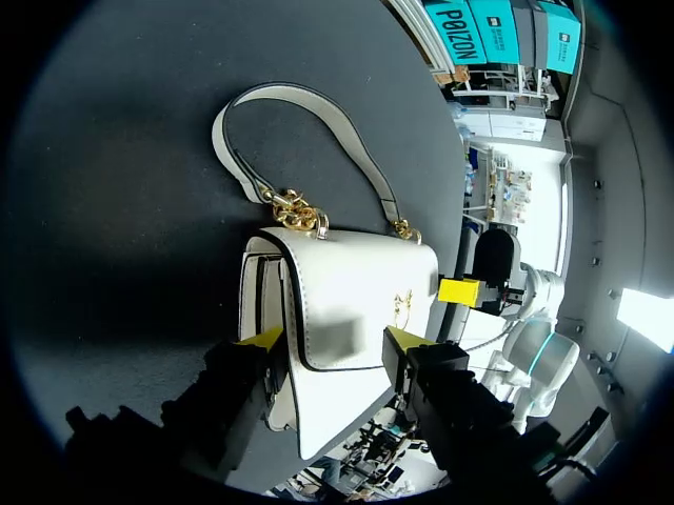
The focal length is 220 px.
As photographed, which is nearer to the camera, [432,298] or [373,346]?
[373,346]

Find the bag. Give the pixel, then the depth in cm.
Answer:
(348, 305), 11.4 cm

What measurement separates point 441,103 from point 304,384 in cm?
54.6

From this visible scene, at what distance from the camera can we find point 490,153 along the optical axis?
11.854ft

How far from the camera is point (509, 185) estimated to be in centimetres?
356.5

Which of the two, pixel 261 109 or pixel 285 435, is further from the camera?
pixel 285 435

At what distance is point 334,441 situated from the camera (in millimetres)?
236

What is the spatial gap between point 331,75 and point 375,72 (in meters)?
0.081

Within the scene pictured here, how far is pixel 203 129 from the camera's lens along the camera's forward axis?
0.083 m

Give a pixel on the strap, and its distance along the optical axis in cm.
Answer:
(333, 115), 13.6 cm

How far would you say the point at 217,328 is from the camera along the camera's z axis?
0.350 ft

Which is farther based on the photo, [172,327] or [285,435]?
[285,435]

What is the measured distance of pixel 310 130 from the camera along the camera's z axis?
0.134 metres

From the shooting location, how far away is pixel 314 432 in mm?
100

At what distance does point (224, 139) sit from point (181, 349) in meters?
0.109

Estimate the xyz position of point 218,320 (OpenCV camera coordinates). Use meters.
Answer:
(-0.065, 0.039, 0.107)

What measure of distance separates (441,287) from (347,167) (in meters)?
0.160

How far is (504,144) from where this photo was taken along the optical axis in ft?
10.352

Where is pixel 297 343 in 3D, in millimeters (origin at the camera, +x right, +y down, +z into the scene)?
(-17, 41, 92)
